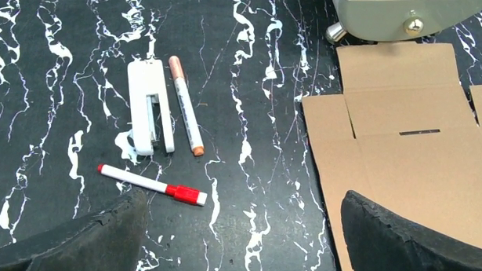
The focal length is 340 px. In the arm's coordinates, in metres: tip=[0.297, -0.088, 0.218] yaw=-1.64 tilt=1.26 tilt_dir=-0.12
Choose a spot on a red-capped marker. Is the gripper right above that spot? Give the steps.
Red-capped marker: pixel (186, 195)
Spot straight below the gripper: (209, 248)
Error right in the image ≈ -0.026 m
Error up in the image ≈ 0.050 m
Image right, in the arm's axes = (cos(yaw), sin(yaw)) = (cos(-1.64), sin(-1.64)) = (-0.069, -0.998)
Image up, in the arm's axes = (-sin(yaw), cos(yaw)) = (0.998, -0.069)
Move = error right * image right + error up * image up = -0.026 * (-0.069, -0.998) + 0.050 * (0.998, -0.069) = (0.052, 0.022) m
Goal = tip + move = (0.297, -0.088) + (0.052, 0.022) = (0.349, -0.066) m
Length of the move = sqrt(0.052^2 + 0.022^2) = 0.056 m
Lined up (within 0.02 m)? 0.056 >= 0.02, so no
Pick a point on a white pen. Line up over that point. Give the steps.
White pen: pixel (175, 64)
Spot straight below the gripper: (209, 248)
Error right in the image ≈ -0.050 m
Error up in the image ≈ 0.203 m
Image right, in the arm's axes = (cos(yaw), sin(yaw)) = (cos(-1.64), sin(-1.64)) = (-0.069, -0.998)
Image up, in the arm's axes = (-sin(yaw), cos(yaw)) = (0.998, -0.069)
Move = error right * image right + error up * image up = -0.050 * (-0.069, -0.998) + 0.203 * (0.998, -0.069) = (0.206, 0.036) m
Goal = tip + move = (0.297, -0.088) + (0.206, 0.036) = (0.503, -0.052) m
Length of the move = sqrt(0.206^2 + 0.036^2) = 0.209 m
Lined up to begin with (within 0.02 m)? 0.209 >= 0.02, so no
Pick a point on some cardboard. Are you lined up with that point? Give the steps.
Cardboard: pixel (477, 172)
Spot straight below the gripper: (209, 248)
Error right in the image ≈ 0.327 m
Error up in the image ≈ 0.097 m
Image right, in the arm's axes = (cos(yaw), sin(yaw)) = (cos(-1.64), sin(-1.64)) = (-0.069, -0.998)
Image up, in the arm's axes = (-sin(yaw), cos(yaw)) = (0.998, -0.069)
Move = error right * image right + error up * image up = 0.327 * (-0.069, -0.998) + 0.097 * (0.998, -0.069) = (0.074, -0.333) m
Goal = tip + move = (0.297, -0.088) + (0.074, -0.333) = (0.371, -0.421) m
Length of the move = sqrt(0.074^2 + (-0.333)^2) = 0.341 m
Lined up (within 0.02 m)? 0.341 >= 0.02, so no
